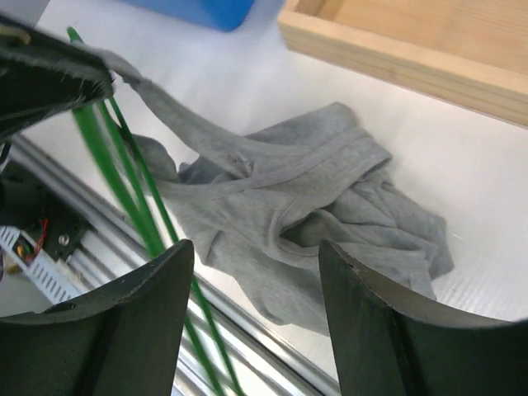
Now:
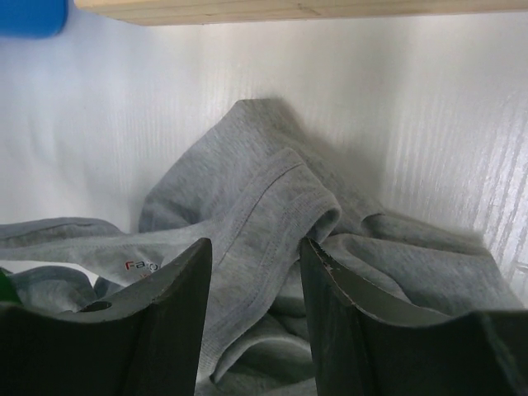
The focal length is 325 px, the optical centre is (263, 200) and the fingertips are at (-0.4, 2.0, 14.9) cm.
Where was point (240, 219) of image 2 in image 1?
[335, 149]
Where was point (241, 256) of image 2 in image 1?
[326, 168]
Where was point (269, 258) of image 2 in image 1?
[343, 174]
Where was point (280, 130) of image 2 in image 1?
[353, 124]
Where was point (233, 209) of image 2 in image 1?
[329, 144]
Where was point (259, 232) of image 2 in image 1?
[342, 159]
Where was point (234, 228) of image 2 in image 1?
[328, 153]
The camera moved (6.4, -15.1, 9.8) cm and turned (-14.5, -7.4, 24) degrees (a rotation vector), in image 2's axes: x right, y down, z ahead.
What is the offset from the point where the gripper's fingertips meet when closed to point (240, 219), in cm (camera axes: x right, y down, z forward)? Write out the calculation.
In image 1: (335, 149)
Lens distortion: small
With the camera's turn undone = (335, 149) rotated by (14.5, 7.4, -24) degrees = (339, 20)
Disparity in y = 20 - 219 = -199 px
Pixels from centre = 20 - 200 = -180 px
Depth = (focal length × move down - pixels from centre × move ahead) / disparity = (325 × (-15.1) - (-180) × 9.8) / (-199) = (-4907.5 - (-1764)) / (-199) = -3143.5 / (-199) = 15.8 cm
Right of the camera = (x - centre x) × depth / focal length = (240 - 263) × 15.8 / 325 = -1.1 cm
Down from the camera = (y - centre y) × depth / focal length = (219 - 200) × 15.8 / 325 = 0.9 cm
From the fingertips = (right, down, depth) - fingertips = (-1.1, 0.9, 15.8) - (-0.4, 2.0, 14.9) = (-0.7, -1.1, 0.9) cm
Between the fingers? maybe
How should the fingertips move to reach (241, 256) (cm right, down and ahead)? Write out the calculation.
In image 1: (326, 168)
Lens distortion: small
With the camera's turn undone = (326, 168) rotated by (14.5, 7.4, -24) degrees = (337, 45)
Disparity in y = 45 - 256 = -211 px
Pixels from centre = 45 - 200 = -155 px
Depth = (focal length × move down - pixels from centre × move ahead) / disparity = (325 × (-15.1) - (-155) × 9.8) / (-211) = (-4907.5 - (-1519)) / (-211) = -3388.5 / (-211) = 16.1 cm
Right of the camera = (x - centre x) × depth / focal length = (241 - 263) × 16.1 / 325 = -1.1 cm
Down from the camera = (y - centre y) × depth / focal length = (256 - 200) × 16.1 / 325 = 2.8 cm
From the fingertips = (right, down, depth) - fingertips = (-1.1, 2.8, 16.1) - (-0.4, 2.0, 14.9) = (-0.7, 0.8, 1.2) cm
Between the fingers? maybe
